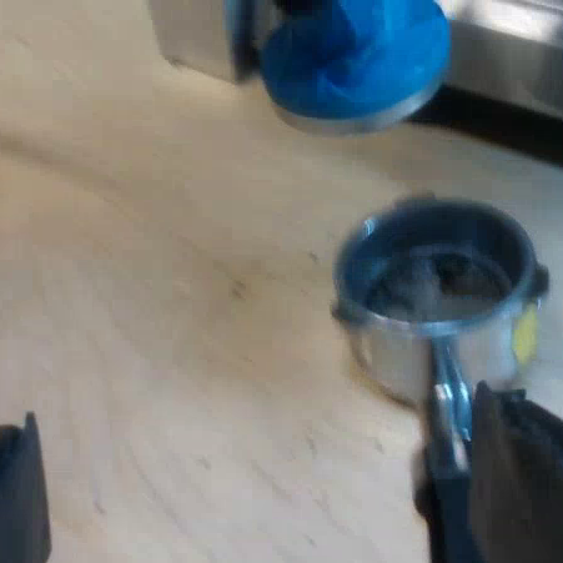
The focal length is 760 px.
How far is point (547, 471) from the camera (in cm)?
8.9
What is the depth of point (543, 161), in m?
0.310
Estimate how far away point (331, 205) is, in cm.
31.3
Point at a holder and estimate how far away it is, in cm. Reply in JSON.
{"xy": [445, 300], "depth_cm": 24.9}
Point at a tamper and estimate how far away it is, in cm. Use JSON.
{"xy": [357, 56], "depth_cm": 19.1}
